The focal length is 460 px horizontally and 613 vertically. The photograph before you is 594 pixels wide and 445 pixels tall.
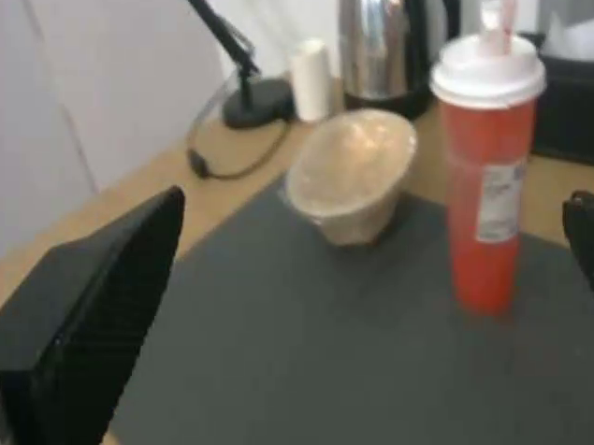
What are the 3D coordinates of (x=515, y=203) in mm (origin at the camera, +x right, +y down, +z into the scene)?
(189, -12, 377)

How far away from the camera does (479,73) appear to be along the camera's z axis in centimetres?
33.3

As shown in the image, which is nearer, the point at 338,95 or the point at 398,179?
the point at 398,179

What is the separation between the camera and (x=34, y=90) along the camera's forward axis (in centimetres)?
109.3

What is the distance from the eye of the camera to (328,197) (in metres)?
0.580

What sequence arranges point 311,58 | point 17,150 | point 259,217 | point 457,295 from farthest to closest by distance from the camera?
point 17,150 → point 311,58 → point 259,217 → point 457,295

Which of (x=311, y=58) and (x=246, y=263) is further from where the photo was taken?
(x=311, y=58)

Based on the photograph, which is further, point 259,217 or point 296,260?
point 259,217

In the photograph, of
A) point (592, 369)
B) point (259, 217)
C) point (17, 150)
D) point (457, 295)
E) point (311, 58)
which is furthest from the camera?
point (17, 150)

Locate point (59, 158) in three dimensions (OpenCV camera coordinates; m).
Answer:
(-0.582, -0.120, 1.165)

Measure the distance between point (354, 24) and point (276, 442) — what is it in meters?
0.518

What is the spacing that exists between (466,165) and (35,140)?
42.38 inches

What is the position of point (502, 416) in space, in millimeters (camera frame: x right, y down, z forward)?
(166, 117, 355)

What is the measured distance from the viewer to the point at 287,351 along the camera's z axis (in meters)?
0.453

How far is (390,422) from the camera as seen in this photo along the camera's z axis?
0.373m

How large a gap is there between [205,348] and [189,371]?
26mm

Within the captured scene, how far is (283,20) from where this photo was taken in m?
1.043

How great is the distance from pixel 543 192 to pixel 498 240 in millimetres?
212

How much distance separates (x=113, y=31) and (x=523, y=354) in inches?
42.67

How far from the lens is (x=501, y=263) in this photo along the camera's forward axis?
0.403 metres

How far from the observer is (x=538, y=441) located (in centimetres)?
33.4

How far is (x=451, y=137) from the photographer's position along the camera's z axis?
0.371 metres

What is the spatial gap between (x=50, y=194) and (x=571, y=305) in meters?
1.163
